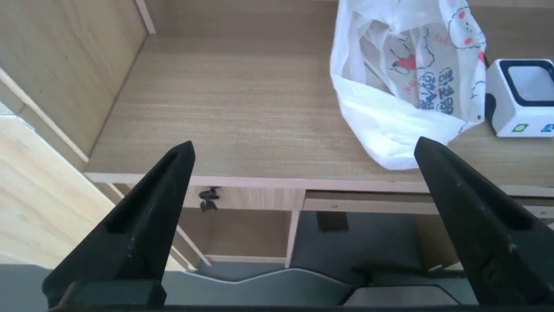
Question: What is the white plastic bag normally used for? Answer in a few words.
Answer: Carrying items such as shopping

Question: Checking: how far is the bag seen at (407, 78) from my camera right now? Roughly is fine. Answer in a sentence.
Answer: The picture puts the bag seen at (407, 78) at a depth of 51 centimeters.

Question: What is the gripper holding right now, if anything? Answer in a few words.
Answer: Nothing, it is empty

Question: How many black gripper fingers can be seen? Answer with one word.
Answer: Two

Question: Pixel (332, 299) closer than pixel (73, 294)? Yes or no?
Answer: no

